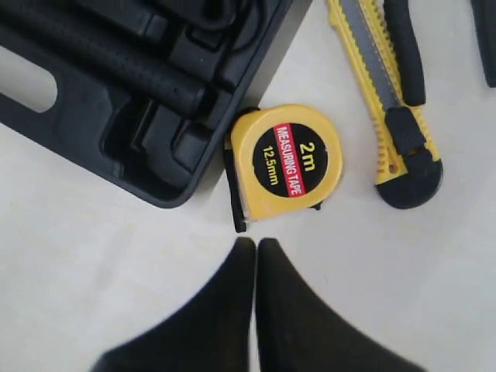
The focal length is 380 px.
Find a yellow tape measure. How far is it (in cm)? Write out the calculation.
Position in the image: (287, 153)
Edge pixels: (228, 169), (341, 151)
Size in pixels = sqrt((341 - 228)^2 + (169 - 151)^2) = 114 px
Real size ≈ 6.5 cm
Depth = focal length * real size / size in pixels = 380 * 6.5 / 114 = 21.7 cm
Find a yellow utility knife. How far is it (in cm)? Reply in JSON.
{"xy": [408, 178], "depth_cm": 21.1}
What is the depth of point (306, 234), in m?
0.230
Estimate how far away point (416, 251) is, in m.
0.223
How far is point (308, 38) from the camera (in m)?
0.219
